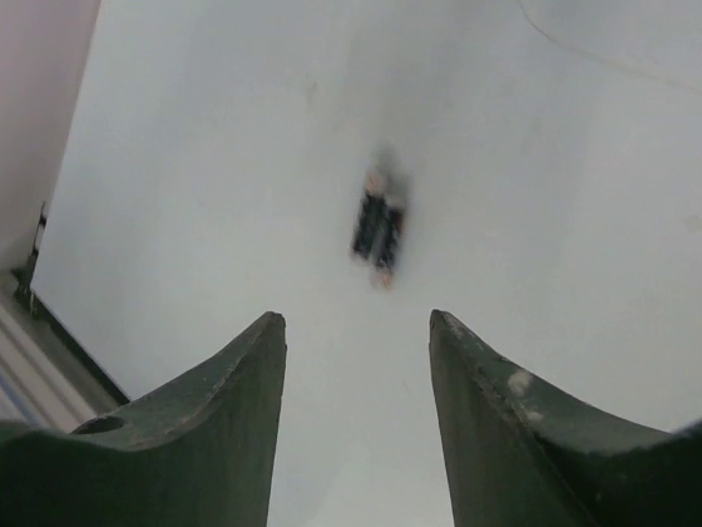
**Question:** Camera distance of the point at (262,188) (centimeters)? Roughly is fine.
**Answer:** Roughly 28 centimeters from the viewpoint.

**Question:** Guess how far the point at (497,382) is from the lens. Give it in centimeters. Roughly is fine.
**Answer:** The depth is 9 centimeters.

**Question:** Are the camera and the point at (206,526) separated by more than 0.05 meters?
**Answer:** yes

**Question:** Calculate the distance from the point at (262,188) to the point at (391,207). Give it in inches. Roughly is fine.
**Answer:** I'd say 3 inches.

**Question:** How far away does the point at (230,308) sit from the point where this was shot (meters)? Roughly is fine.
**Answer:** It's roughly 0.31 meters from the lens.

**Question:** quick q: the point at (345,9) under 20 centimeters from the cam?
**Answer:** no

